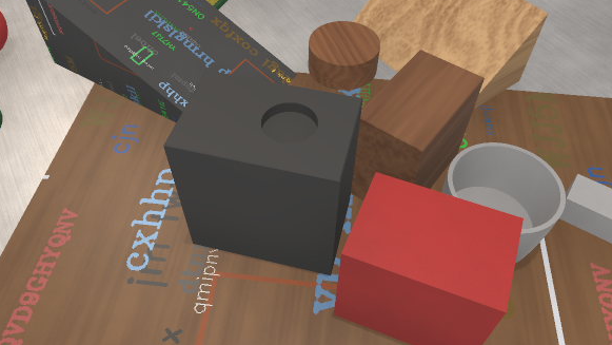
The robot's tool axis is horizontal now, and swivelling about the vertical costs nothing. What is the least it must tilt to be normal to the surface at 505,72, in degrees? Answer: 1°
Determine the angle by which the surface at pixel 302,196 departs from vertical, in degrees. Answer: 0°
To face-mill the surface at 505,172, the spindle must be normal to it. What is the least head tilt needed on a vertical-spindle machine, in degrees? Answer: 86°
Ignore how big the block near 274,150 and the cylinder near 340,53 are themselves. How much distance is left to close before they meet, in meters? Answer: 0.09 metres
